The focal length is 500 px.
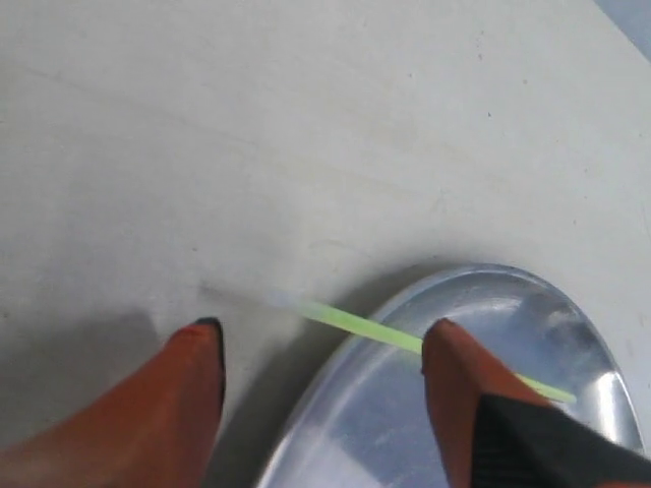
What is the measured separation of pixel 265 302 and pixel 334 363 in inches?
1.24

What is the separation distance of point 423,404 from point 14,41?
0.17 m

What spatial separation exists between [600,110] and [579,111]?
0.03 m

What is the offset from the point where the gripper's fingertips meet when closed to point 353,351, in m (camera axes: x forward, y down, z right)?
(0.046, 0.011, 0.008)

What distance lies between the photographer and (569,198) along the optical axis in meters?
0.28

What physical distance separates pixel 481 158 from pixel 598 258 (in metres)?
0.11

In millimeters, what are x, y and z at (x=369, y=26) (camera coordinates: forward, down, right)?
(197, -76, 18)

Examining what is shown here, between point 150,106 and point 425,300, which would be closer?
point 150,106

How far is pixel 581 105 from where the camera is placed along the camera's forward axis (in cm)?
31.2

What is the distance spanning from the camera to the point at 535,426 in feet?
0.25

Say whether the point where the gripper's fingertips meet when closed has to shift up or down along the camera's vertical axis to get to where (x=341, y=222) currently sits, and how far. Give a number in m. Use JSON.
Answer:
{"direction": "up", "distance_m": 0.031}

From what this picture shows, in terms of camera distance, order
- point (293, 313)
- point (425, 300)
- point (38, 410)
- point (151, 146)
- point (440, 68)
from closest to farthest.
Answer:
point (38, 410) < point (151, 146) < point (293, 313) < point (425, 300) < point (440, 68)

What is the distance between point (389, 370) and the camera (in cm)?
17.1

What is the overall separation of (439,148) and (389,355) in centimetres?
9.3

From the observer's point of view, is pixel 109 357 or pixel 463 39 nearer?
pixel 109 357

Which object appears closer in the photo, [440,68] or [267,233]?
[267,233]

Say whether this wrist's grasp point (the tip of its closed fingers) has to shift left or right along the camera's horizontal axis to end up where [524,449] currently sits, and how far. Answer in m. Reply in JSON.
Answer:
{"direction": "right", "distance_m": 0.026}

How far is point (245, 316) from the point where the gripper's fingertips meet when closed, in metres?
0.04

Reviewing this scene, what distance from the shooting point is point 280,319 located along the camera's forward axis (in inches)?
6.02

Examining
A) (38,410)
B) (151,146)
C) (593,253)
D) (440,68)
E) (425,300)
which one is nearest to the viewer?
(38,410)

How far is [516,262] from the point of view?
23.9cm

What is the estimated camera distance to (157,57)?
0.455 ft

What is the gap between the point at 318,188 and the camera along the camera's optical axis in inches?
6.67

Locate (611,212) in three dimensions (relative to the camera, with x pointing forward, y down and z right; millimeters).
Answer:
(312, -5, 178)

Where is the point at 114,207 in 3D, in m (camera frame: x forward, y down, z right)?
(0.126, -0.003, -0.052)

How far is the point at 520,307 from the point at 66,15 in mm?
198

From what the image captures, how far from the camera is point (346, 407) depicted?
0.16m
